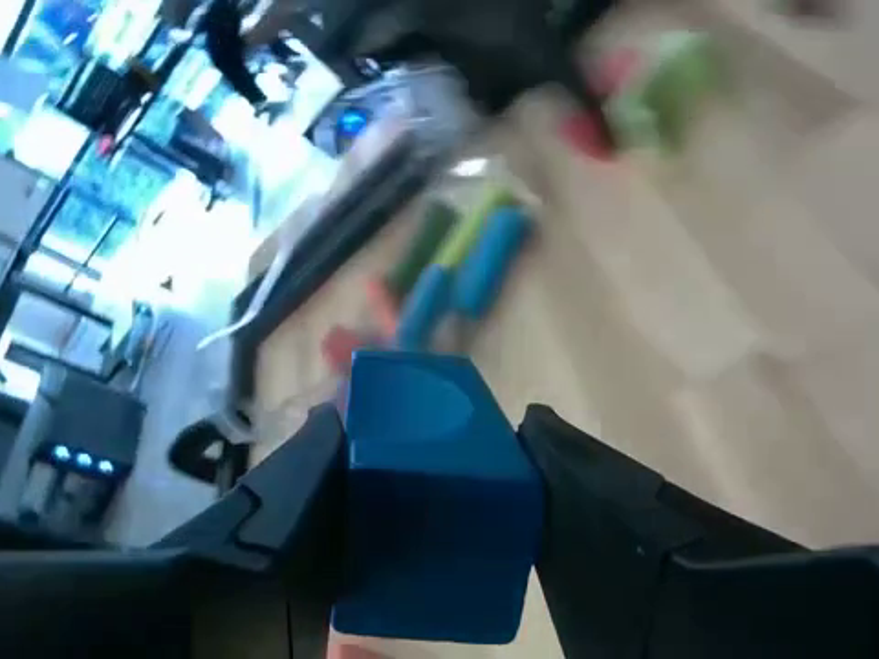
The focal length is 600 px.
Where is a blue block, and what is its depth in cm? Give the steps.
Pixel: (433, 486)
Edge pixels: (347, 491), (543, 504)
Size in pixels = √((543 − 347)² + (504 − 491)²) = 196 px
Actual size ≈ 2.8 cm
Depth = focal length × actual size / size in pixels = 600 × 2.8 / 196 = 8.6 cm
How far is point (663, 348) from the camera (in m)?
0.283
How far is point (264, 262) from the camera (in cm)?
72.5
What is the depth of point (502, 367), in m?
0.358
